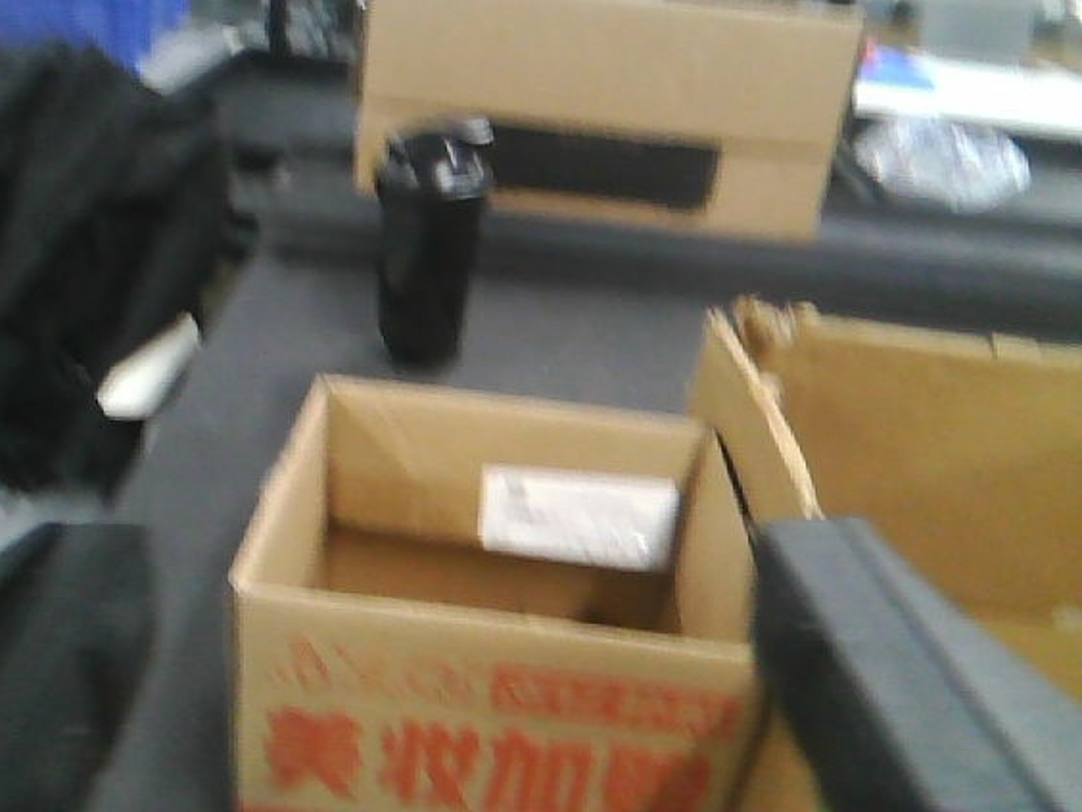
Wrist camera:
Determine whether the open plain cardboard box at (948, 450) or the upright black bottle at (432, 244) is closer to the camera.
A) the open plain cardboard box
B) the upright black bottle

A

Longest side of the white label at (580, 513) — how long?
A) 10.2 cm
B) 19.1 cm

A

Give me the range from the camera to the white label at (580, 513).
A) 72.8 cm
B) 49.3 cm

B

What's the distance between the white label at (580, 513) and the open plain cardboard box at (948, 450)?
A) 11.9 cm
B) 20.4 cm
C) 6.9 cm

B

